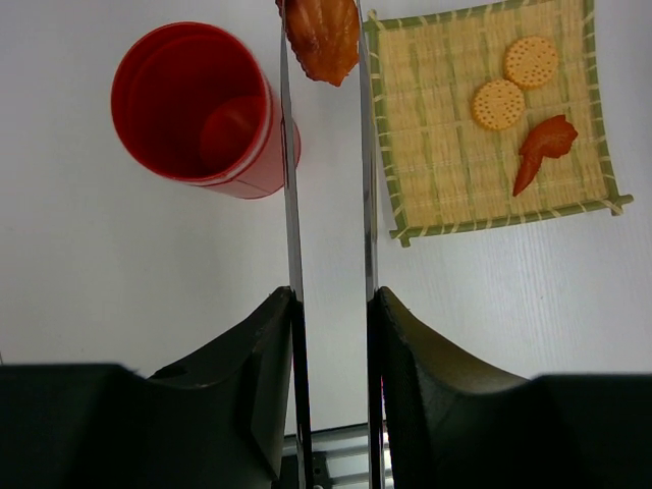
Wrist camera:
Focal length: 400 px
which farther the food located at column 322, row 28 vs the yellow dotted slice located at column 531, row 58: the yellow dotted slice
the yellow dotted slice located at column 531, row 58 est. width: 5cm
